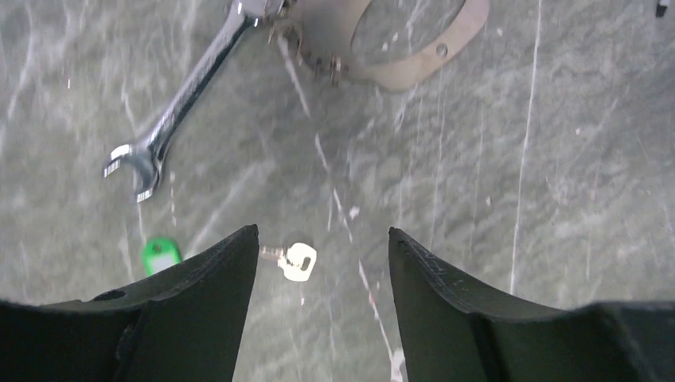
[request] Starting at the green key at (x=158, y=257) and applying the offset to the silvery key at (x=299, y=260) twice, on which side of the silvery key at (x=299, y=260) do you land, left or right?
[A] left
[B] right
[reply] [B] right
[request] Which way, left or right in the camera's view, would the silvery key at (x=299, y=260) move if kicked on the side turned toward the green key at (x=158, y=257)?
[A] left
[B] right
[reply] [B] right
